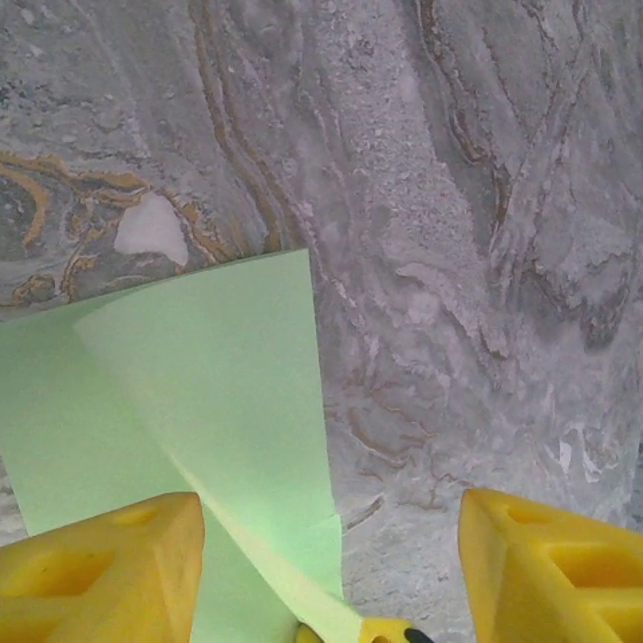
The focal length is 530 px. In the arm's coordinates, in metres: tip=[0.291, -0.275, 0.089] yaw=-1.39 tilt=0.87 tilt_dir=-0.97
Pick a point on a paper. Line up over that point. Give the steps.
Paper: at (119, 395)
Where the gripper would land: (131, 429)
Offset right in the image ~ -0.002 m
Offset up in the image ~ 0.011 m
Image right, in the arm's axes = (cos(yaw), sin(yaw)) = (cos(-1.39), sin(-1.39)) = (0.180, -0.984)
Image up, in the arm's axes = (-sin(yaw), cos(yaw)) = (0.984, 0.180)
Move = offset right * image right + offset up * image up = -0.002 * (0.180, -0.984) + 0.011 * (0.984, 0.180) = (0.010, 0.004) m
Goal = tip + move = (0.291, -0.275) + (0.010, 0.004) = (0.301, -0.271) m
Distance to move = sqrt(0.010**2 + 0.004**2) = 0.011 m
Lined up before the move (within 0.02 m)? 0.011 < 0.02, so yes
